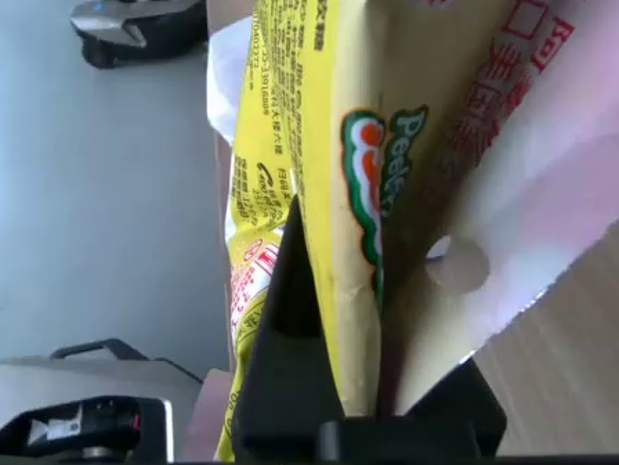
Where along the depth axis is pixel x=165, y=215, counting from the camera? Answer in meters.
1.391 meters
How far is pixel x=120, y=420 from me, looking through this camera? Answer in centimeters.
82.3 centimeters
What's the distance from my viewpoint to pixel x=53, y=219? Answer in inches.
53.4 inches
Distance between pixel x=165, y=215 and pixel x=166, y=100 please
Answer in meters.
0.618 meters
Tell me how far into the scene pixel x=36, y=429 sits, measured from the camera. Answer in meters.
0.807 meters
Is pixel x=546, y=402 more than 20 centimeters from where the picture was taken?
yes
